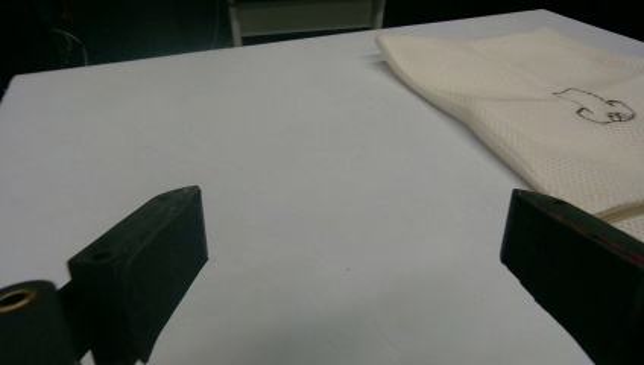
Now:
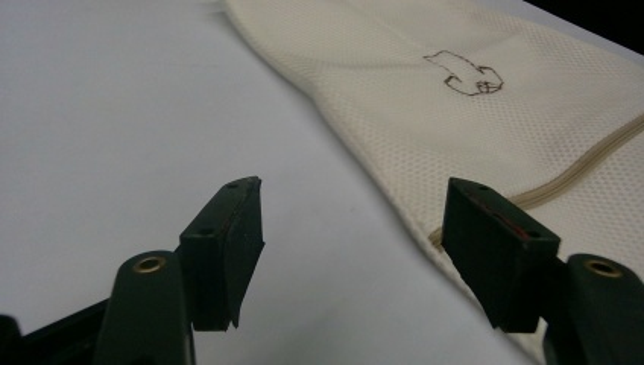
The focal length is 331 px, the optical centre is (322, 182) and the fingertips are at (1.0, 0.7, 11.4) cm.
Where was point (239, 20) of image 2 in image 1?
[398, 65]
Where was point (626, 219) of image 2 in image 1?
out of view
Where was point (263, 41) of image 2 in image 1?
[420, 81]
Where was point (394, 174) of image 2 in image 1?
[546, 175]
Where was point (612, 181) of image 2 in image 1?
out of view
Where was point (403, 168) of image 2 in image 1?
[553, 172]
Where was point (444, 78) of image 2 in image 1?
[575, 109]
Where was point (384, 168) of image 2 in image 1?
[537, 171]
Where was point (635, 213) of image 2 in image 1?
out of view
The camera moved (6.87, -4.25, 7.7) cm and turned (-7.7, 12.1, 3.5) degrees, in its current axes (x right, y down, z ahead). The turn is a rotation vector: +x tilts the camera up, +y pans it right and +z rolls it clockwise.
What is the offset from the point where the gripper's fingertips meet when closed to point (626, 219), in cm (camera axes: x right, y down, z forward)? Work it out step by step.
Match in image 1: out of view, so can't triangulate
Depth by eye ~ 19.4 cm
Right of the camera ~ 18.0 cm
Down from the camera ~ 2.2 cm
Offset = (right, down, depth) - fingertips = (18.0, 2.2, 19.4) - (1.0, 0.7, 11.4) = (17.0, 1.5, 8.0) cm
Is that point where the fingertips would close? no
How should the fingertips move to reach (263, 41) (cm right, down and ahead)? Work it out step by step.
Match in image 1: (420, 81)
Lens distortion: small
With the camera's turn undone = (420, 81) rotated by (7.7, -12.1, -3.5) degrees = (343, 31)
Shift in x = 343 - 263 = 80 px
Pixels from centre = 343 - 322 = 21 px
Depth = (focal length * move right - pixels from centre * move ahead) / shift = (331 * 6.87 - 21 * 7.7) / 80 = (2273.97 - 161.7) / 80 = 2112.27 / 80 = 26.4 cm
Right of the camera = (x - centre x) * depth / focal length = (263 - 322) * 26.4 / 331 = -4.7 cm
Down from the camera = (y - centre y) * depth / focal length = (41 - 182) * 26.4 / 331 = -11.2 cm
Offset = (right, down, depth) - fingertips = (-4.7, -11.2, 26.4) - (1.0, 0.7, 11.4) = (-5.7, -11.9, 15.0) cm
Is that point where the fingertips would close? no
